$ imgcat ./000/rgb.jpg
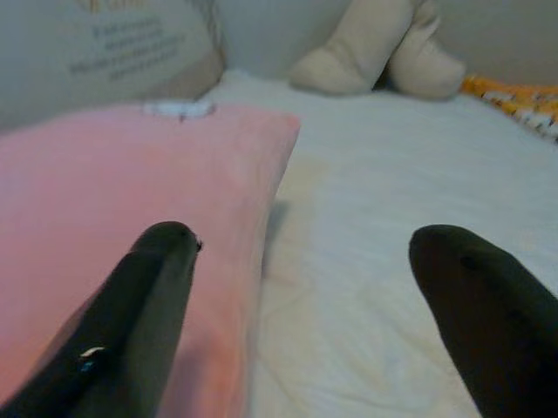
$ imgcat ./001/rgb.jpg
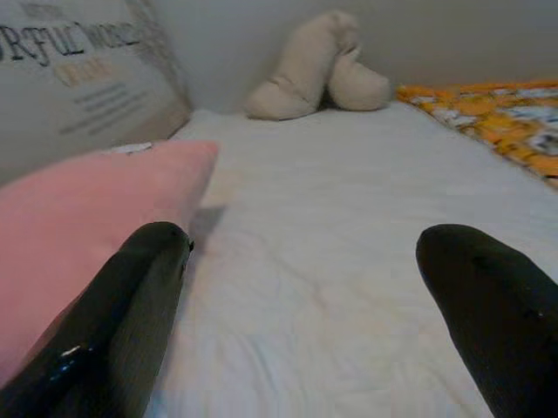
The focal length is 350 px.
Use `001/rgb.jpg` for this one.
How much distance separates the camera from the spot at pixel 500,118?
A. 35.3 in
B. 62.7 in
A. 35.3 in
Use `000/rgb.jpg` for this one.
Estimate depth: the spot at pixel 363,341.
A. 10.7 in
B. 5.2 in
A. 10.7 in
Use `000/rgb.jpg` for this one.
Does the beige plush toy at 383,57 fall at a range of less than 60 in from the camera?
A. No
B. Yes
B. Yes
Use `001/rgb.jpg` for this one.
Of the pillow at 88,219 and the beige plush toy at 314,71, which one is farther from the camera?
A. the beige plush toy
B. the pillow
A. the beige plush toy
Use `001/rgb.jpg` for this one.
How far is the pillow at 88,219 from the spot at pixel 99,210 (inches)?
0.6 in.
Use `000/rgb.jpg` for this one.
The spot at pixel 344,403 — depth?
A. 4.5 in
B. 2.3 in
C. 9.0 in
C. 9.0 in
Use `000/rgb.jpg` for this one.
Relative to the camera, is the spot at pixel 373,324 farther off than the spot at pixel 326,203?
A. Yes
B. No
B. No
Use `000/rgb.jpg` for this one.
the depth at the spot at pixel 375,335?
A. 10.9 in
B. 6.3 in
A. 10.9 in
